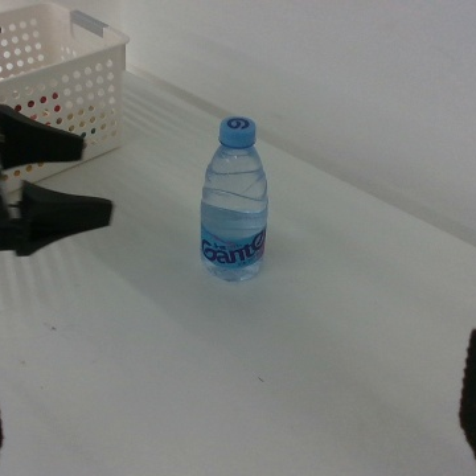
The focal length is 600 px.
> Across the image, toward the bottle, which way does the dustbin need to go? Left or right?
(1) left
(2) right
2
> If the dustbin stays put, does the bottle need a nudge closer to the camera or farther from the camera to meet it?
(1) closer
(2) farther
2
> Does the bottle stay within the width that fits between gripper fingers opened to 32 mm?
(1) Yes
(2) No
2
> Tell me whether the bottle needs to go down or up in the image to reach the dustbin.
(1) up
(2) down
1
